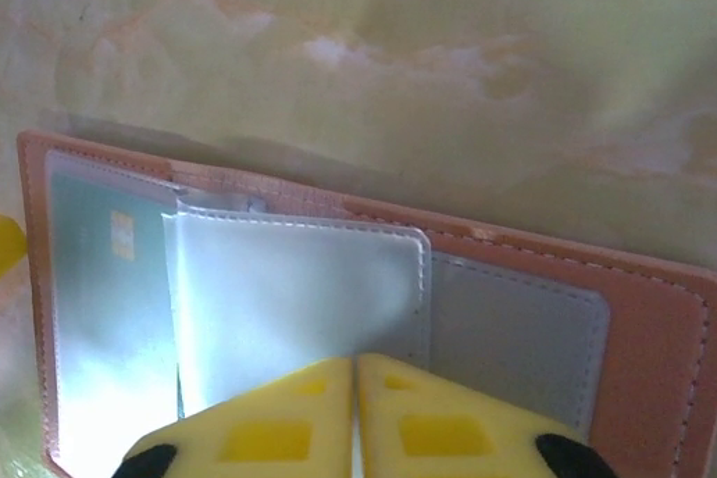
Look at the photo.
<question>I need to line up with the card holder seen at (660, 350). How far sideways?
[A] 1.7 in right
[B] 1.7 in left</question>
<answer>A</answer>
